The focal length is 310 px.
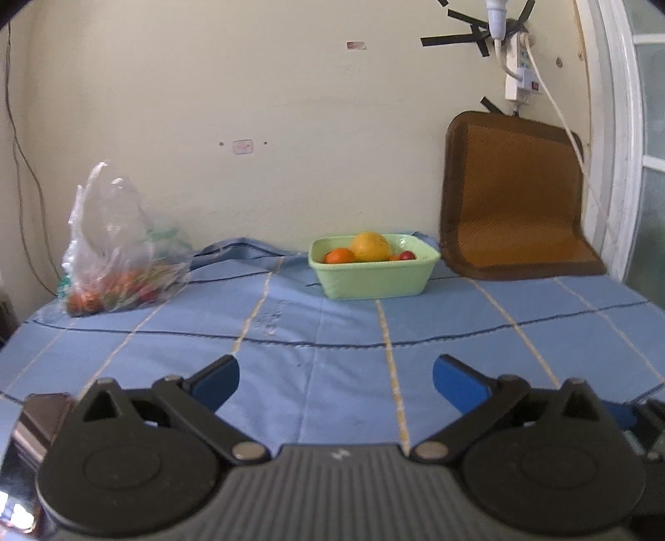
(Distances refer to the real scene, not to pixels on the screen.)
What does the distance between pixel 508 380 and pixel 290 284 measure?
365 millimetres

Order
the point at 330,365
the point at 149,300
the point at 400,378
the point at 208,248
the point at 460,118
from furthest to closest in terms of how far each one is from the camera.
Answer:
the point at 208,248
the point at 460,118
the point at 149,300
the point at 330,365
the point at 400,378

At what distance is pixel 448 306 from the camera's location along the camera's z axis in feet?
1.221

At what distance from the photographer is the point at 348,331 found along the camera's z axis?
1.082ft

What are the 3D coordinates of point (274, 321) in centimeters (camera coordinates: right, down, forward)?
(-7.7, 4.0, 35.5)

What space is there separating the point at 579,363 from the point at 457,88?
47.6cm

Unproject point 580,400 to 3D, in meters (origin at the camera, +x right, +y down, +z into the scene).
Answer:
(0.071, 0.034, 0.067)

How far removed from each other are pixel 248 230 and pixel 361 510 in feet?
1.751

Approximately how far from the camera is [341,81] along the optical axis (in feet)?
1.411

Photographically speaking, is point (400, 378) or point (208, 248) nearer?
point (400, 378)

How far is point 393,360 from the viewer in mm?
281

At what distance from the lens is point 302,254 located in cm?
53.2

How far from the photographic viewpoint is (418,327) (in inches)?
12.94

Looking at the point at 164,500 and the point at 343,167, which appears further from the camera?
the point at 343,167

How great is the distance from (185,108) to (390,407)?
539 mm

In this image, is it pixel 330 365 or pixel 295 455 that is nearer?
pixel 295 455

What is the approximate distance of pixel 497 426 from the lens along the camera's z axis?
66 millimetres

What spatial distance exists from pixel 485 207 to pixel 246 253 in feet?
1.456

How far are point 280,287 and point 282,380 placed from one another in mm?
183

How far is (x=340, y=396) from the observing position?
9.56 inches

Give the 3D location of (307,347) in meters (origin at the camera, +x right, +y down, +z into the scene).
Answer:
(-0.033, 0.061, 0.307)

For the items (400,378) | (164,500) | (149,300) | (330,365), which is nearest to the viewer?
(164,500)

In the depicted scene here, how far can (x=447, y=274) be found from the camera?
47.7cm
